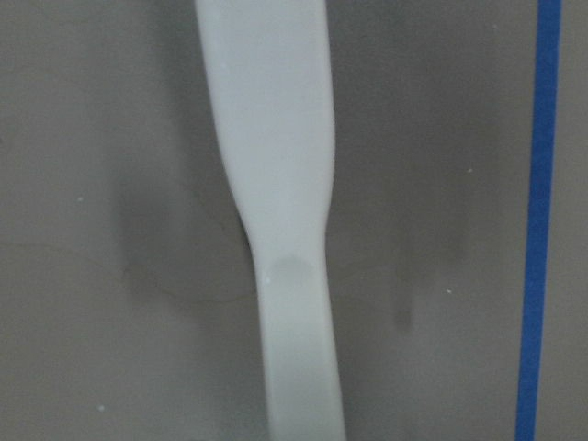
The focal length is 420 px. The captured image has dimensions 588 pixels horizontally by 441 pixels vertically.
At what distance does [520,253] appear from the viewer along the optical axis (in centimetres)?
19.5

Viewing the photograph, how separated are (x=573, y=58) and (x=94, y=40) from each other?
20.1 cm

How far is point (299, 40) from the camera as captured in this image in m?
0.138

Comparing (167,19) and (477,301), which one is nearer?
(167,19)

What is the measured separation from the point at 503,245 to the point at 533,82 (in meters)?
0.072

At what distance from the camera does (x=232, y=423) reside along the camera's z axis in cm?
20.8

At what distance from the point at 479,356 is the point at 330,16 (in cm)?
17.0

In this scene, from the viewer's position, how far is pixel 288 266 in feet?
0.549

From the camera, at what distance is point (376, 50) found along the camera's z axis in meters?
0.177

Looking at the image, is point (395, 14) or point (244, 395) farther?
point (244, 395)

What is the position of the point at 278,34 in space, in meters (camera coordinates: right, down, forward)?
(-0.005, -0.060, 0.138)

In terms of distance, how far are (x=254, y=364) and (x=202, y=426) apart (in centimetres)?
4.2

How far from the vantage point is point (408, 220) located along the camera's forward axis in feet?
0.626

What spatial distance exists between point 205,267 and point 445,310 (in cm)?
11.3

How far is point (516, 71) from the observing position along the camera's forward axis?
0.180m

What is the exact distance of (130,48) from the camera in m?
0.175

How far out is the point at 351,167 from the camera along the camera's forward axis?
0.186 meters

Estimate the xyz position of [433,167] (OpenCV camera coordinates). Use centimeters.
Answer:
(6.1, -2.3, 18.7)

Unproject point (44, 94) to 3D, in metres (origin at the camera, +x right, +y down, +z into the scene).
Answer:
(-0.105, -0.053, 0.178)

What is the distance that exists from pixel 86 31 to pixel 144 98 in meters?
0.035

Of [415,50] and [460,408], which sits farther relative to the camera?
[460,408]
